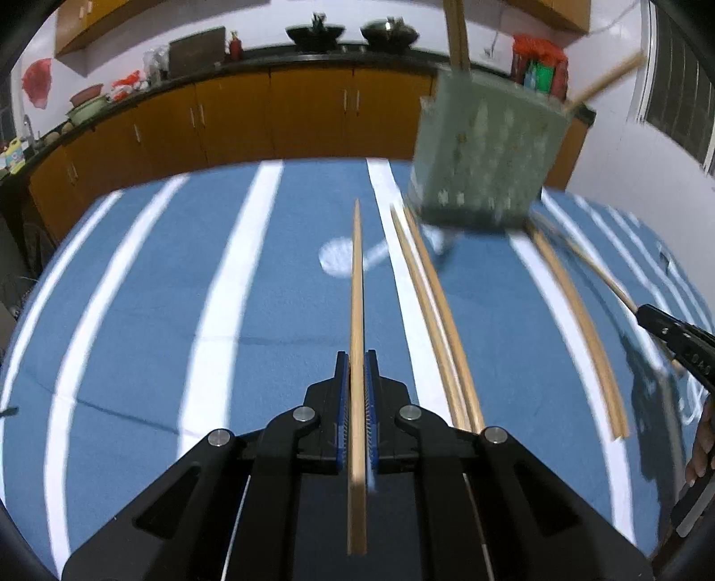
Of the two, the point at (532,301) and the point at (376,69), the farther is the point at (376,69).
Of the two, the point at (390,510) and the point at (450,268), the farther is the point at (450,268).
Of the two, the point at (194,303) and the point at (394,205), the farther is the point at (394,205).
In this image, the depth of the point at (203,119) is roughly 39.6 inches.
